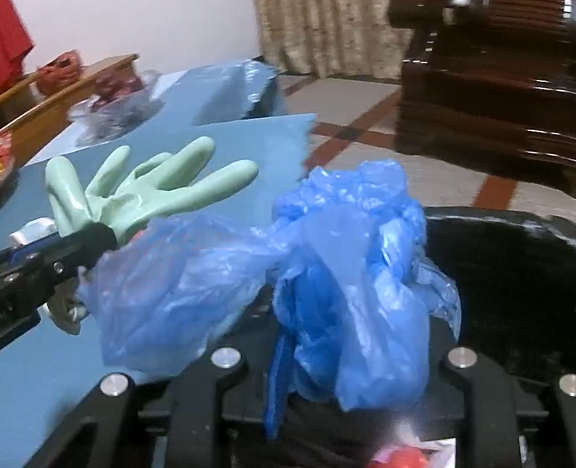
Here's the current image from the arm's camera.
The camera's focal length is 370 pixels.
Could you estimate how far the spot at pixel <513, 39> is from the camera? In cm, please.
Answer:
Depth: 123.0 cm.
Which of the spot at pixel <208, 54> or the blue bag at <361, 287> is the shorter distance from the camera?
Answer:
It's the blue bag at <361, 287>.
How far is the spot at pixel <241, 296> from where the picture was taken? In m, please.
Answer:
Close to 0.102 m.
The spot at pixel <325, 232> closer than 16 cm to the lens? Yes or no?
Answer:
yes
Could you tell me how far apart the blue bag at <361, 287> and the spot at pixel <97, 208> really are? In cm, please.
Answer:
It comes to 14.4 cm.
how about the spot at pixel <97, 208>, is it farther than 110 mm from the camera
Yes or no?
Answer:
yes
